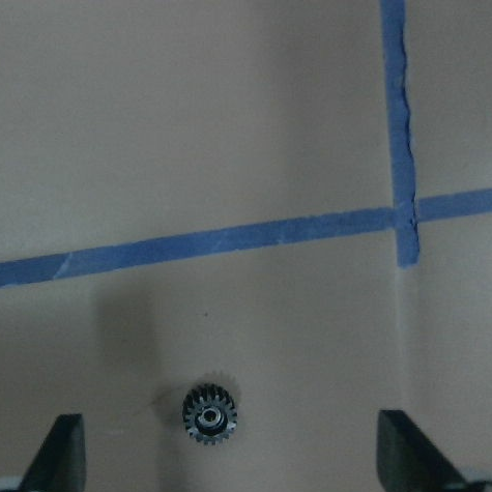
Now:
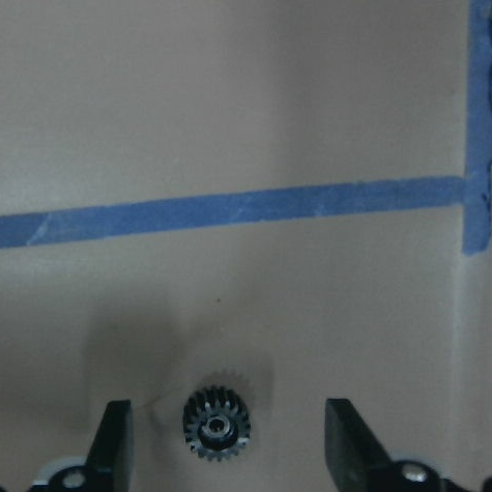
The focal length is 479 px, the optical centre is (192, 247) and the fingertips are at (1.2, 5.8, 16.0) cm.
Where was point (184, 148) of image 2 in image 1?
[173, 198]
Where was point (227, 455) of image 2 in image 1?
[219, 439]
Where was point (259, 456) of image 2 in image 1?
[246, 439]
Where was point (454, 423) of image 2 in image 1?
[406, 405]
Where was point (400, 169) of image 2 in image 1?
[342, 204]
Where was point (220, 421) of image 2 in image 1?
[213, 412]
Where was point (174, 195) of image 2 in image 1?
[166, 234]
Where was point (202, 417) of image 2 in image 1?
[198, 409]
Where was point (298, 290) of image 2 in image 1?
[269, 303]
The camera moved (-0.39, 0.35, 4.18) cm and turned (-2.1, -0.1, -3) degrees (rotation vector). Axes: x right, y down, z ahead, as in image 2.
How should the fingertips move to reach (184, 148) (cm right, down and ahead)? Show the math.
Match in image 1: (173, 198)
Lens distortion: small
With the camera's turn undone = (173, 198) rotated by (2.1, 0.1, 3) degrees = (177, 179)
Shift in y = 179 - 148 = 31 px
Pixels from centre = 179 - 247 = -68 px
Depth = (focal length × move down - pixels from centre × move ahead) / shift = (479 × 0.35 - (-68) × 4.18) / 31 = (167.65 - (-284.24)) / 31 = 451.89 / 31 = 14.6 cm
Right of the camera = (x - centre x) × depth / focal length = (184 - 192) × 14.6 / 479 = -0.2 cm
Down from the camera = (y - centre y) × depth / focal length = (148 - 247) × 14.6 / 479 = -3.0 cm
Offset = (right, down, depth) - fingertips = (-0.2, -3.0, 14.6) - (1.2, 5.8, 16.0) = (-1.4, -8.8, -1.4) cm
Is that point where the fingertips would close? no
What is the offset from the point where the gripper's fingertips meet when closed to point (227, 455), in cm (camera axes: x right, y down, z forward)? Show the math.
Match in image 1: (219, 439)
Lens distortion: small
With the camera's turn undone = (219, 439) rotated by (2.1, 0.1, 3) degrees = (210, 420)
Shift in y = 420 - 455 = -35 px
Pixels from centre = 420 - 247 = 173 px
Depth = (focal length × move down - pixels from centre × move ahead) / shift = (479 × 0.35 - 173 × 4.18) / (-35) = (167.65 - 723.14) / (-35) = -555.49 / (-35) = 15.9 cm
Right of the camera = (x - centre x) × depth / focal length = (227 - 192) × 15.9 / 479 = 1.2 cm
Down from the camera = (y - centre y) × depth / focal length = (455 - 247) × 15.9 / 479 = 6.9 cm
Offset = (right, down, depth) - fingertips = (1.2, 6.9, 15.9) - (1.2, 5.8, 16.0) = (0.0, 1.1, -0.1) cm
Is that point where the fingertips would close? maybe
